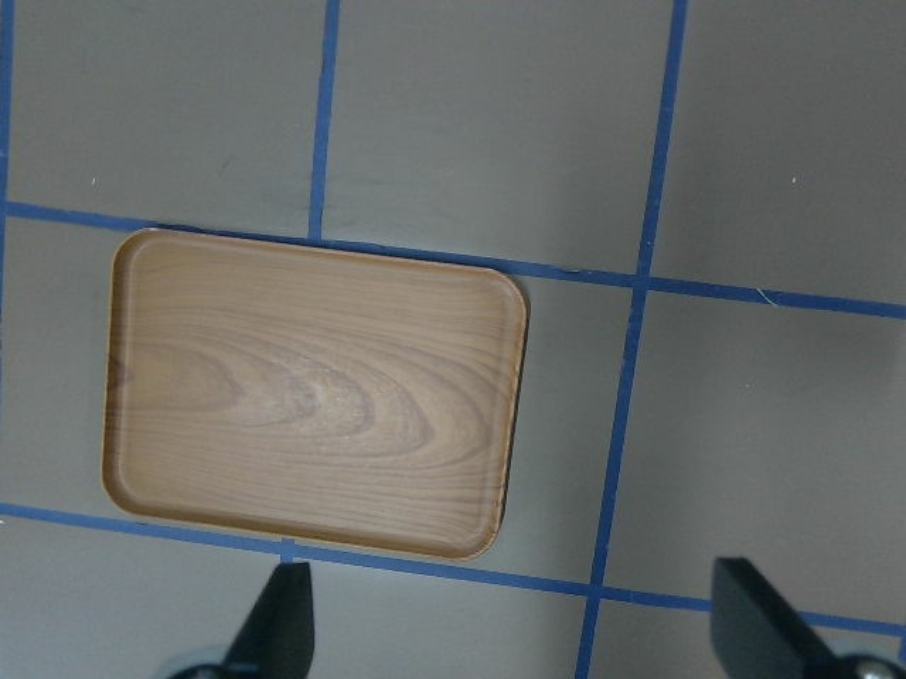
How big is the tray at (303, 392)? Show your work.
True span ≈ 31.1 cm
Edges: (108, 368), (513, 419)
Apparent span = sqrt((513 - 108)^2 + (419 - 368)^2) = 408 px
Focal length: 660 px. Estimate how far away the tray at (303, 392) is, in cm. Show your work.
Distance = focal length * true span / apparent span = 660 * 31.1 / 408 = 50.3 cm
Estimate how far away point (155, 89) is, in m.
0.480
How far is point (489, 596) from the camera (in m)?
0.513
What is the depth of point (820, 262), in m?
0.473
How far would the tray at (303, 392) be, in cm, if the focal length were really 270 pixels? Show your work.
Distance = focal length * true span / apparent span = 270 * 31.1 / 408 = 20.6 cm
